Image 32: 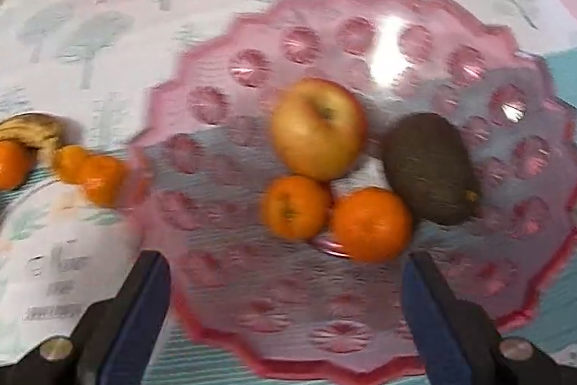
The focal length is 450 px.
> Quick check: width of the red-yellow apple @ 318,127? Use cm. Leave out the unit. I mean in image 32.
6.2
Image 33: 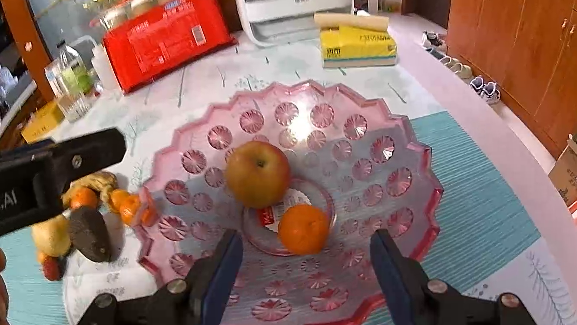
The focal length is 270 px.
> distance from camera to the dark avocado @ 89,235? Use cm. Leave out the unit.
22.1
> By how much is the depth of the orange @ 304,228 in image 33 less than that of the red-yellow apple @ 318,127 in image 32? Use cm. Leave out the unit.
5.4
